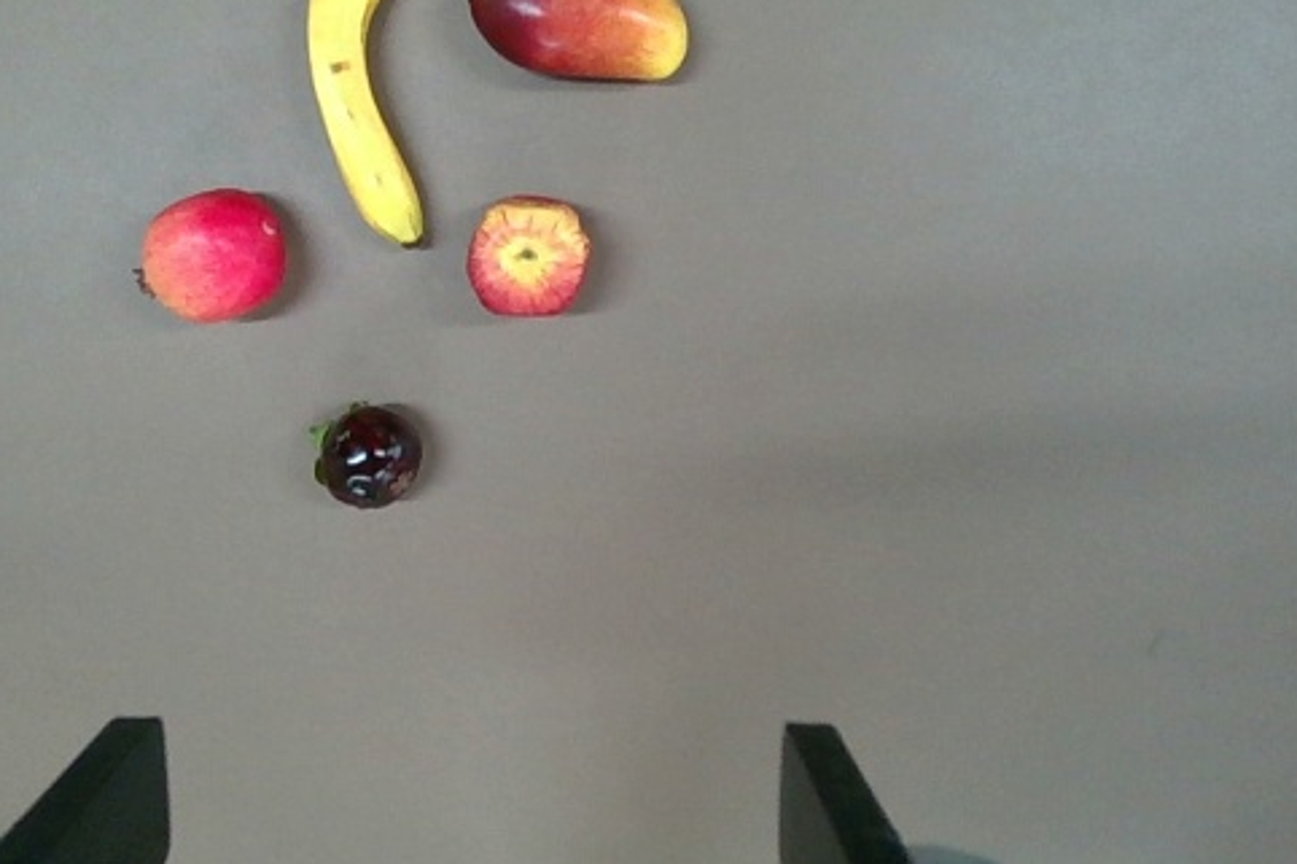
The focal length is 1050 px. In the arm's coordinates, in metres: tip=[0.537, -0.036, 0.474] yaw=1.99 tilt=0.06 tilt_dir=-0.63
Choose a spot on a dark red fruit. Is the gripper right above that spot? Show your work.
Dark red fruit: at (372, 450)
Spot straight below the gripper: (564, 391)
Offset right in the image ~ -0.109 m
Offset up in the image ~ -0.027 m
Image right, in the arm's axes = (cos(yaw), sin(yaw)) = (cos(1.99), sin(1.99)) = (-0.407, 0.913)
Image up, in the arm's axes = (-sin(yaw), cos(yaw)) = (-0.913, -0.407)
Move = offset right * image right + offset up * image up = -0.109 * (-0.407, 0.913) + (-0.027) * (-0.913, -0.407) = (0.069, -0.089) m
Target = tip + move = (0.537, -0.036) + (0.069, -0.089) = (0.606, -0.125) m
Distance to move = sqrt(0.069**2 + (-0.089)**2) = 0.113 m
Lined up (within 0.02 m)? 0.113 >= 0.02, so no
